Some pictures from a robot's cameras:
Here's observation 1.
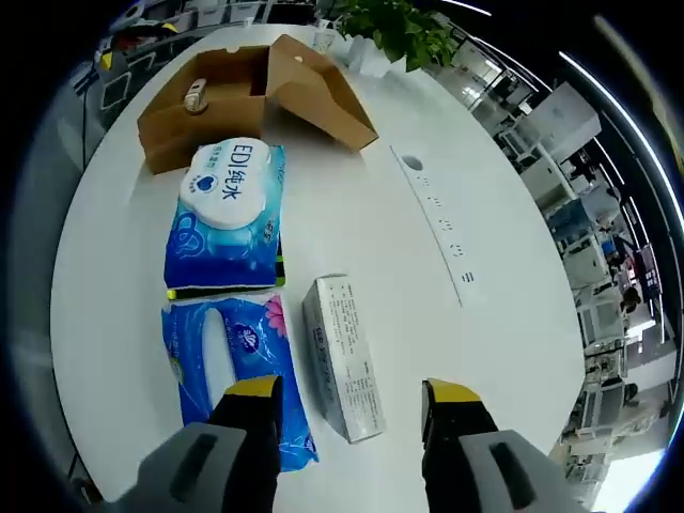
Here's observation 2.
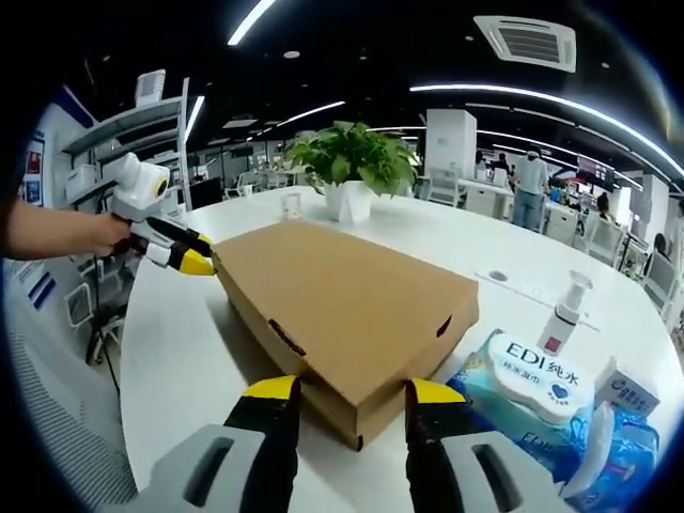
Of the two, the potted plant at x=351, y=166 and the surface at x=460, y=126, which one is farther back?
surface at x=460, y=126
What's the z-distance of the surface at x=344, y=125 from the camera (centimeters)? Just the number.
48.5
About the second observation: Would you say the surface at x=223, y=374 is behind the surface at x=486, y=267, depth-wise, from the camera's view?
no
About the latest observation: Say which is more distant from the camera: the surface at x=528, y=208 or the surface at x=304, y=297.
surface at x=528, y=208
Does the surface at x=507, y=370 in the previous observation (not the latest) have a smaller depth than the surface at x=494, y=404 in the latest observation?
no
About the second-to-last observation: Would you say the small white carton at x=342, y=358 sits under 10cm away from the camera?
no
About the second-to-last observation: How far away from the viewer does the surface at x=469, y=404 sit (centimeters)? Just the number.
7.4
